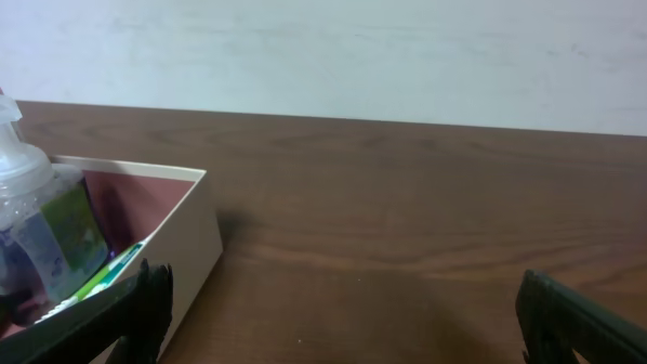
Tell me whether the bottle at [44, 229] is left or right of the end effector. -> left
please estimate depth for the bottle at [44, 229] -> approximately 24 centimetres
